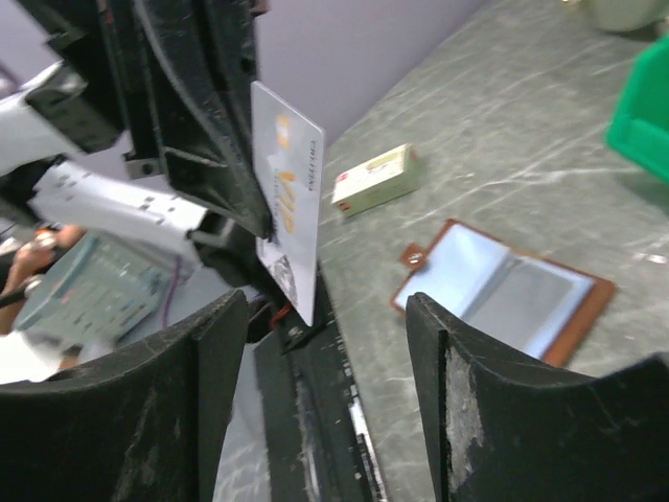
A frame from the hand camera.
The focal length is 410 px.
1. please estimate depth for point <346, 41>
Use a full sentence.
Looking through the camera, point <346, 41> is about 65.7 centimeters away.
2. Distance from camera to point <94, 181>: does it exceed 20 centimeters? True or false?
true
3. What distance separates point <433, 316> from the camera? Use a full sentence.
Relative to the camera, point <433, 316> sits at a depth of 11.2 centimeters.
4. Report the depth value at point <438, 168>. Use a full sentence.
The range from the camera to point <438, 168> is 49.3 centimeters.
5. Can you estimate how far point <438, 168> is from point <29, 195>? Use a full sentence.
The direct distance between point <29, 195> and point <438, 168> works out to 47.0 centimeters.
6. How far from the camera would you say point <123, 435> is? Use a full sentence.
Point <123, 435> appears at a camera distance of 5.4 centimeters.
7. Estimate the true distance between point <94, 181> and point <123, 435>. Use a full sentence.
The vector from point <94, 181> to point <123, 435> has a length of 49.0 centimeters.
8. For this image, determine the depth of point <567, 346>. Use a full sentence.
The distance from the camera to point <567, 346> is 28.2 centimeters.
